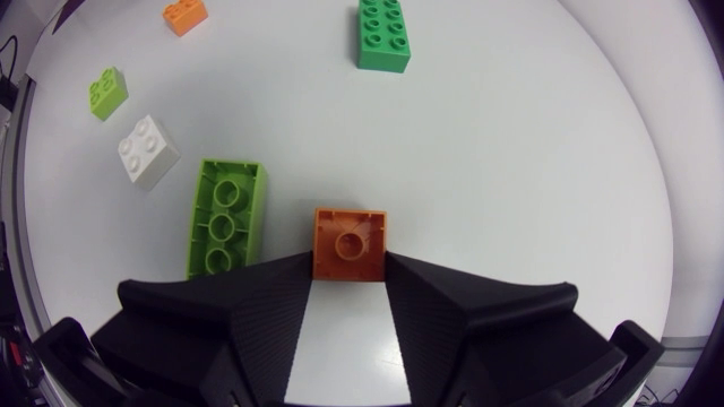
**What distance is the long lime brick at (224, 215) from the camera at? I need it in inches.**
4.2

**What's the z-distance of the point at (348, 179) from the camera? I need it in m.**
0.139

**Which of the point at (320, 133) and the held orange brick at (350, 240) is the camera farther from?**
point at (320, 133)

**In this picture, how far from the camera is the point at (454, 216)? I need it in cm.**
14.0

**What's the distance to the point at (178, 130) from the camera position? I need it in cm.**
13.4

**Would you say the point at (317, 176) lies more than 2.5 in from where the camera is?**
yes

